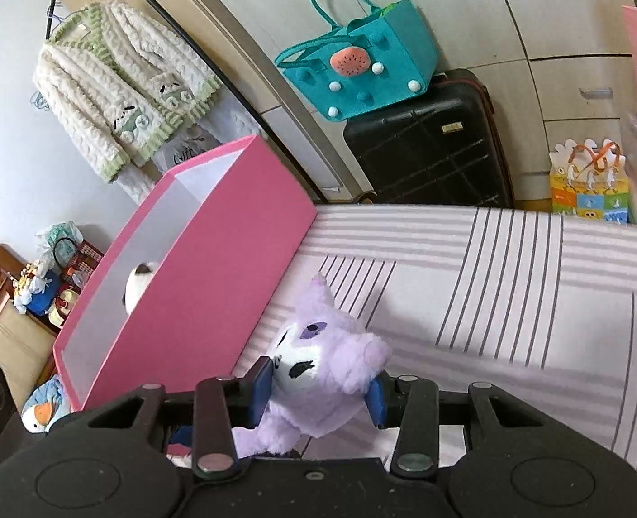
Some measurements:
Operator: Along the viewing direction, how far away is pixel <307, 340>?
Robot: 0.138 meters from the camera.
Operator: What distance is pixel <558, 246> from the camera at?
Robot: That's 0.191 meters.
Operator: Can you tell me whether pixel <286, 214> or pixel <542, 508> is closer to the camera?
Robot: Pixel <542, 508>.
Operator: Work out how far pixel <307, 340> is from pixel <286, 214>.
Robot: I get 0.206 meters.
Operator: Give me the depth of pixel <101, 107>.
Robot: Estimated at 0.860 meters.
Operator: Can you see whether pixel <305, 386> or pixel <458, 39> is farther from the camera?
Robot: The more distant is pixel <458, 39>.
Operator: what's the real distance pixel <305, 386> to pixel <101, 107>
Robot: Straight line: 1.161 meters.
Operator: Pixel <542, 508> to pixel <558, 246>, how far?
Robot: Just about 0.209 meters.
